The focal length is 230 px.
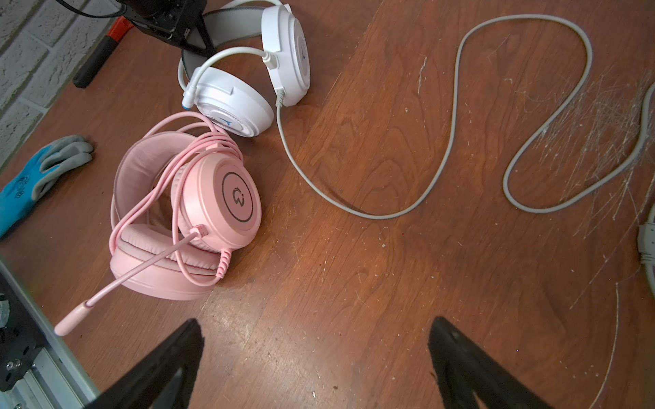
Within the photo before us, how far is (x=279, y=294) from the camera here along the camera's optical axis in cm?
26.5

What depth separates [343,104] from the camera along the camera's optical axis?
0.309 metres

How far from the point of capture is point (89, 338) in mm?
306

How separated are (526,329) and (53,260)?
2.015 feet

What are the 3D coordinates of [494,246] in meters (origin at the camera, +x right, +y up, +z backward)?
(0.180, -0.045, -0.229)

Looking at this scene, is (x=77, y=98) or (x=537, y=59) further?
(x=77, y=98)

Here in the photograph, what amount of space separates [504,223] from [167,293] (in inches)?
13.01

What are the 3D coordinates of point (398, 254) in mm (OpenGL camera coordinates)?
(91, -56, -246)

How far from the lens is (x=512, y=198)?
0.765ft

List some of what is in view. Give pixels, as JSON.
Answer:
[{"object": "loose cable", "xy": [382, 217]}]

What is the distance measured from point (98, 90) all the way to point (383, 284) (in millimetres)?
592

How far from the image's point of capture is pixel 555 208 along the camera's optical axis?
0.224m

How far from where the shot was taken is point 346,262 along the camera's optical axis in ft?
0.842

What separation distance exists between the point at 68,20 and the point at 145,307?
603 millimetres

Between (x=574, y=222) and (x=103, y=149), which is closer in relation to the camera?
(x=574, y=222)

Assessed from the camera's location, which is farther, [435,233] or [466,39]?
[466,39]

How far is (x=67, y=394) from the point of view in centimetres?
29.1

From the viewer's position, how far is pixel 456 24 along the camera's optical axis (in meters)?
0.302
